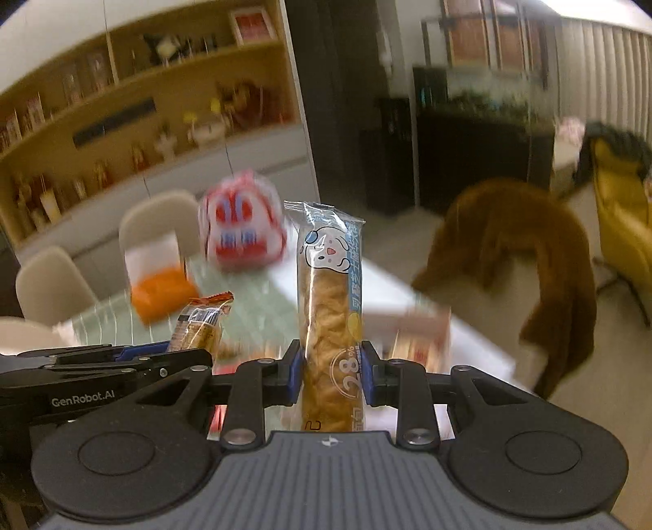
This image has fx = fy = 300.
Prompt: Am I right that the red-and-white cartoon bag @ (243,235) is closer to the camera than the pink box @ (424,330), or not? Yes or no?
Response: no

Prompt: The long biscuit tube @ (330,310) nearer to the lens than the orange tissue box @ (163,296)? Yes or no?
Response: yes

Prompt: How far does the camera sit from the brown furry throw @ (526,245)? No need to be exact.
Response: The depth is 58 cm.

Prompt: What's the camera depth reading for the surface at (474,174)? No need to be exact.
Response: Looks like 193 cm.

